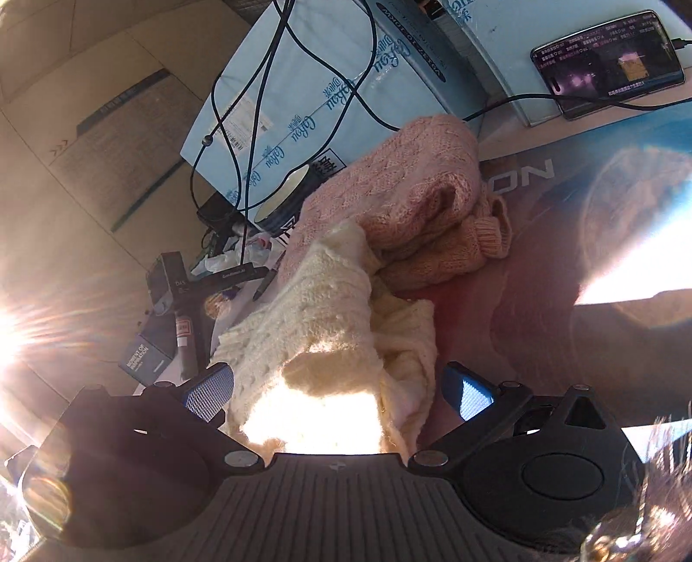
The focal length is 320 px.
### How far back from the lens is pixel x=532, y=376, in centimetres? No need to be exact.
It's 12 centimetres away.

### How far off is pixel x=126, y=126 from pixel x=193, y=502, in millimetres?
Roughly 2342 millimetres in a straight line.

